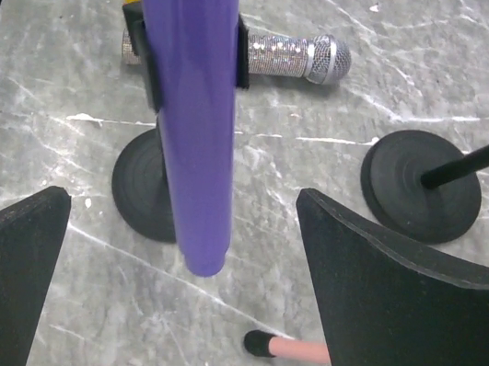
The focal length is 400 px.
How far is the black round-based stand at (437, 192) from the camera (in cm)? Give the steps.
Physical size ≈ 11.5 cm
Edges: (364, 159), (479, 211)
Size in the image = √((479 - 364)² + (211 - 159)²) = 126 px
Depth = focal length × physical size / size in the image = 400 × 11.5 / 126 = 36.5 cm
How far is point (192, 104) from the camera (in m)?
0.154
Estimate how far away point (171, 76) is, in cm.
14.7
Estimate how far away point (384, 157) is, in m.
0.390
